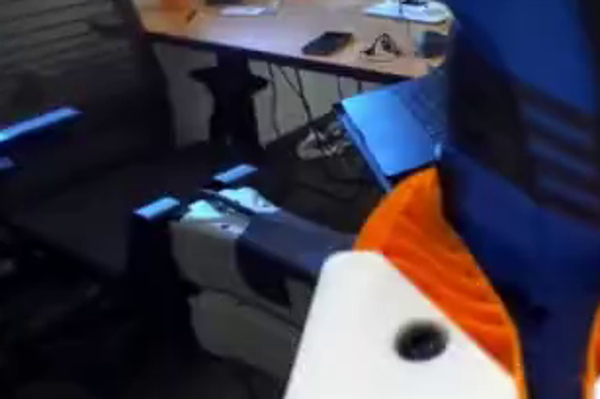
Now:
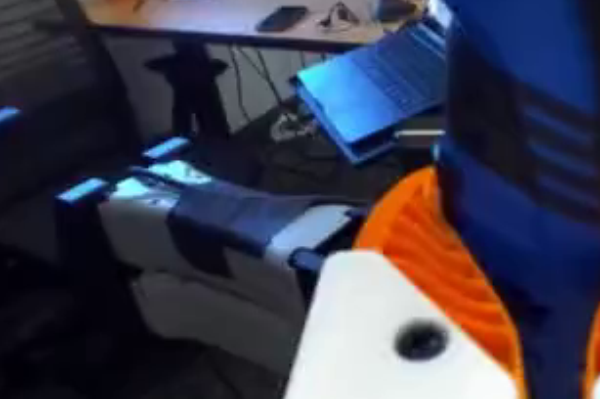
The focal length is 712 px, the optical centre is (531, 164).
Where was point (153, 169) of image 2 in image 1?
[223, 193]
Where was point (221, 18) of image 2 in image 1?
[269, 37]
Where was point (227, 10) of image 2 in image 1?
[275, 30]
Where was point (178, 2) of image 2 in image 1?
[229, 17]
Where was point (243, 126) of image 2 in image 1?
[272, 140]
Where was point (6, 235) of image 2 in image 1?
[39, 227]
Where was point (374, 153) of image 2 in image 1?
hidden
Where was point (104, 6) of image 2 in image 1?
[158, 15]
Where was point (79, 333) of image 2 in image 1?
[92, 329]
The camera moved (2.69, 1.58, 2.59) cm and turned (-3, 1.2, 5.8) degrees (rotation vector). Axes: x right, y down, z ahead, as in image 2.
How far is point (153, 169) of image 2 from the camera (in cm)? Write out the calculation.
Same point in image 1: (223, 193)
Lens distortion: small
Corrected for the turn = (223, 193) rotated by (3, -1.2, -5.8) degrees = (208, 188)
Disparity in x = 208 - 153 = 55 px
Pixels from centre = 208 - 531 = -323 px
Depth = (focal length × move right - pixels from centre × move ahead) / disparity = (712 × 2.69 - (-323) × 2.59) / 55 = (1915.28 - (-836.57)) / 55 = 2751.85 / 55 = 50.0 cm
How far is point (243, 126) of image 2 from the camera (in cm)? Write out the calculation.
Same point in image 1: (272, 140)
Lens distortion: small
Corrected for the turn = (272, 140) rotated by (3, -1.2, -5.8) degrees = (251, 130)
Disparity in x = 251 - 243 = 8 px, too small to triangulate
Depth ≈ 313.3 cm
